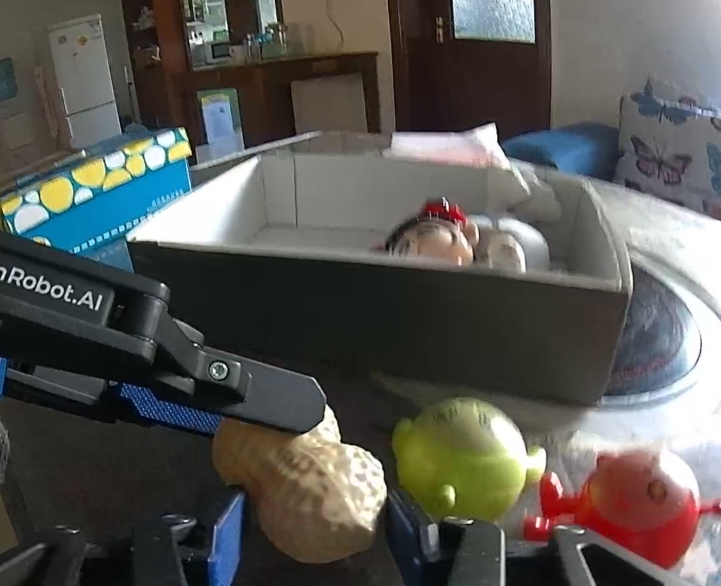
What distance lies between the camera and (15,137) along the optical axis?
357.0 centimetres

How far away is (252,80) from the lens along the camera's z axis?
7.241 ft

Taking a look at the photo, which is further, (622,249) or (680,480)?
(622,249)

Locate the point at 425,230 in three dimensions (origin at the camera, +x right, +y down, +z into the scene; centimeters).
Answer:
(3.9, -3.8, 30.6)

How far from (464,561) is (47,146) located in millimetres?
4793

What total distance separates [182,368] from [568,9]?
7.258 ft

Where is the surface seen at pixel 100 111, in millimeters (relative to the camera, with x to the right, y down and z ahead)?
(-2117, -1618, 3725)

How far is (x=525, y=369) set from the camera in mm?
253

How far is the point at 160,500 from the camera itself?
203mm

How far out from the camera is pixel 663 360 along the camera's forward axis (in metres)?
0.29

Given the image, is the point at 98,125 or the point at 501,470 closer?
the point at 501,470

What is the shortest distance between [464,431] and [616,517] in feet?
0.20

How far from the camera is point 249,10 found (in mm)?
3150

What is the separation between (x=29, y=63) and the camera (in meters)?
3.50

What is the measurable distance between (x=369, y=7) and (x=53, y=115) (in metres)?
2.92

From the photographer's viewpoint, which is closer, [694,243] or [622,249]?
[622,249]

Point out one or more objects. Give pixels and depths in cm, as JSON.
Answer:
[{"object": "shallow cardboard box", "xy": [385, 323], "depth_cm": 26.2}, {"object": "tan peanut-shaped toy", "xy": [317, 489], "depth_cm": 12.1}, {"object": "red round toy", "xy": [638, 494], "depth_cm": 14.1}, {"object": "butterfly cushion", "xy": [706, 159], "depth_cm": 129.9}, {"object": "green round toy", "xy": [461, 455], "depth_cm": 16.5}]

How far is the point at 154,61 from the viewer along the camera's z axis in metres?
3.94
